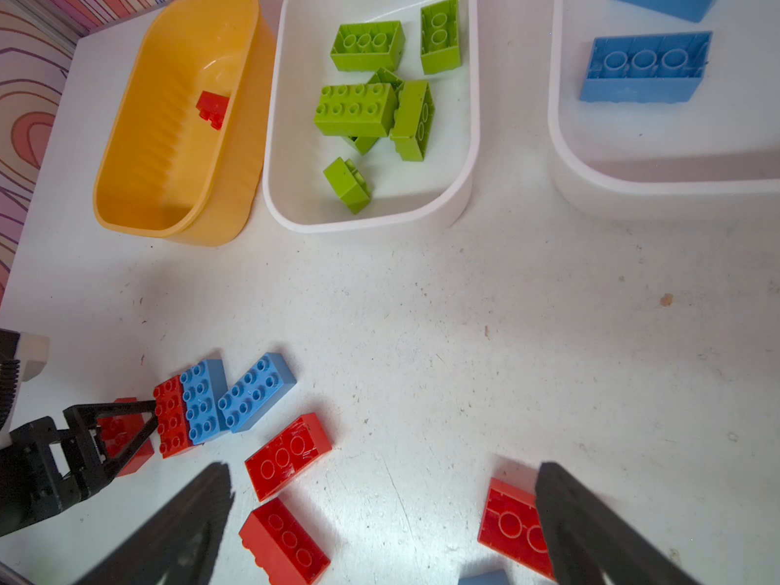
> If someone blew on the yellow-orange container seen at <180, 172> from the side facing away from the middle of the photo, which way would it drift in the image, right or left?
right
> Seen from the wrist camera, if the arm fetches the light blue brick seen at <262, 387> and brings it back to the gripper's starting point, is the trip out a move to the left?
yes
> Which side of the frame should the arm head for if it wants to touch the yellow-orange container seen at <180, 172>: right or left?
left
